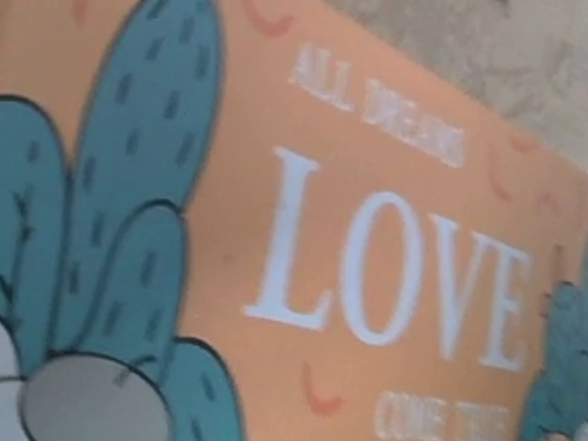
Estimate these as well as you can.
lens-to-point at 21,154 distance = 84 millimeters
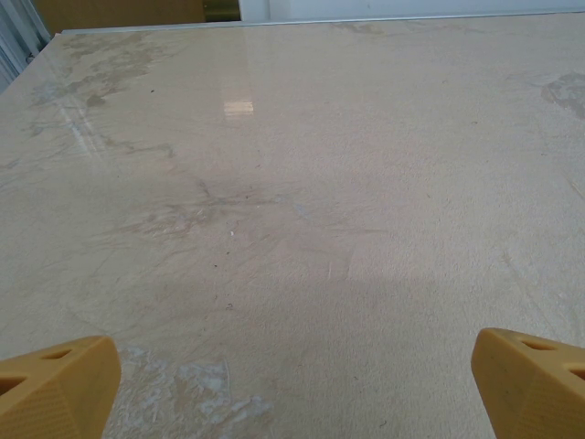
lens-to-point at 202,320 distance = 170 millimeters
